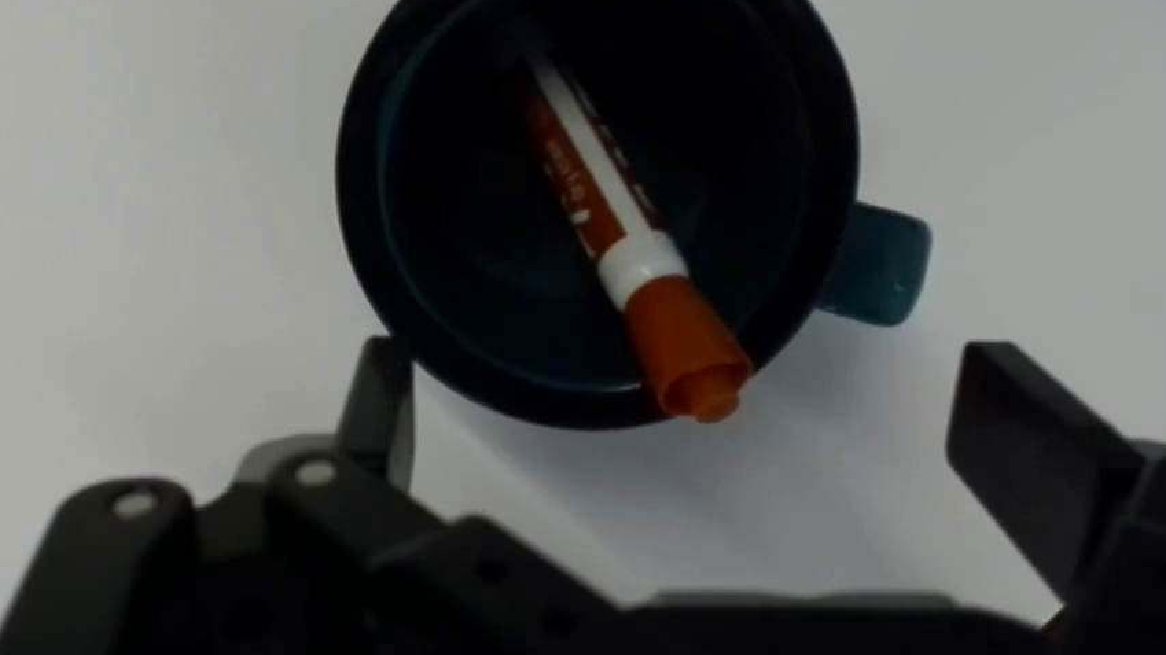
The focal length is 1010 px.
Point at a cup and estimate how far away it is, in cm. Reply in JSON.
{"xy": [698, 51], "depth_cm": 23.6}
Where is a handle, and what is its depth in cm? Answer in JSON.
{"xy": [887, 240], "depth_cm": 21.1}
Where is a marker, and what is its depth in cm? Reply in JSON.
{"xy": [686, 346], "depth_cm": 18.4}
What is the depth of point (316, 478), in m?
0.113
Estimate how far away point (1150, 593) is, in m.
0.089
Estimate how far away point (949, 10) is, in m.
0.279
